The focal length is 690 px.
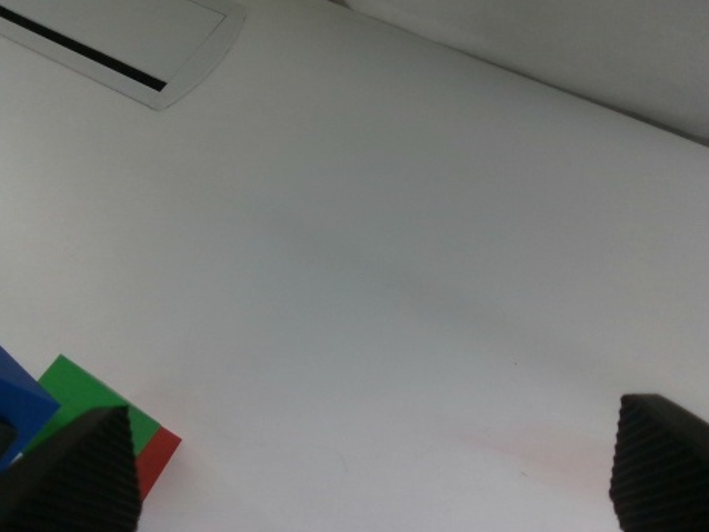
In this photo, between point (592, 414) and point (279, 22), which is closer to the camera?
point (592, 414)

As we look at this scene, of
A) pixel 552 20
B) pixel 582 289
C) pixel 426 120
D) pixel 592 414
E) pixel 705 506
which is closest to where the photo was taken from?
pixel 705 506

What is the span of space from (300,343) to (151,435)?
10.9 centimetres

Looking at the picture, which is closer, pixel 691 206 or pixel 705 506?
pixel 705 506

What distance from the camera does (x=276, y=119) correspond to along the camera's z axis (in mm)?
544

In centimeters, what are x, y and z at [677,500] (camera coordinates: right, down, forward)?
(4.6, 3.3, 9.9)

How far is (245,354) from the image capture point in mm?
464

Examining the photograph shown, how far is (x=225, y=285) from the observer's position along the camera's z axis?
48.7cm

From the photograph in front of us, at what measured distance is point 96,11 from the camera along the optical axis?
60.8cm

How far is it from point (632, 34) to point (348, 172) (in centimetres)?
22.0

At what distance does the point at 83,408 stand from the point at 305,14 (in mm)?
376

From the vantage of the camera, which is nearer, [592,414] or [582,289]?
[592,414]

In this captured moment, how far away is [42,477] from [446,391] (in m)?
0.371

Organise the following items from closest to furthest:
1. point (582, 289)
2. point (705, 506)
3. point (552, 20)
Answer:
point (705, 506)
point (582, 289)
point (552, 20)

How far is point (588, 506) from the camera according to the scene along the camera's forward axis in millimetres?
408

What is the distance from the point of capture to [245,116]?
54.7 cm

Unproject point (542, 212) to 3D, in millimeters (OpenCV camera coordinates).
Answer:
(133, -38, 493)

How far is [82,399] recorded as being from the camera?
1.238 ft

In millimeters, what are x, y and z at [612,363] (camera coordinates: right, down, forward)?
(165, 62, 444)

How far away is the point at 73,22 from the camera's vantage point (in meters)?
0.604

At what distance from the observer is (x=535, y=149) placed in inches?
20.34

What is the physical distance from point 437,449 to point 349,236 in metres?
0.160

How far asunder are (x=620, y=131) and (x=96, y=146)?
0.401 m
